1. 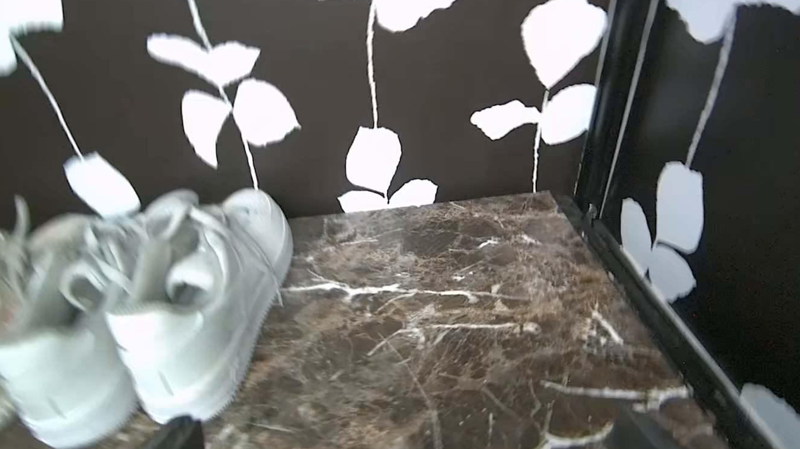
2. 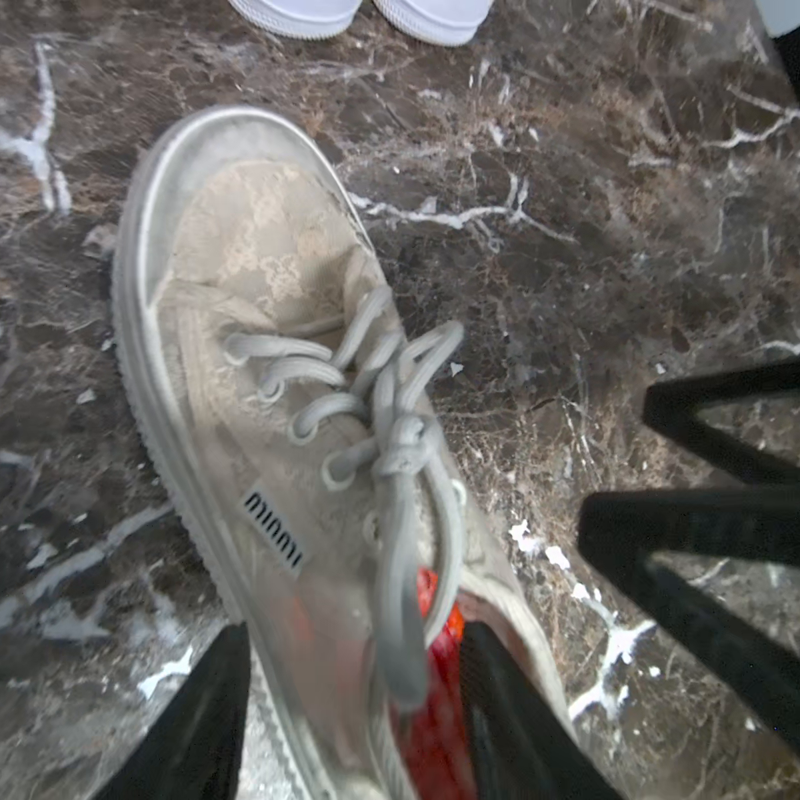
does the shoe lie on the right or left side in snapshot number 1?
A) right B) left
B) left

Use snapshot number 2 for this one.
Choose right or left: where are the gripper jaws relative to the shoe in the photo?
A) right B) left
A) right

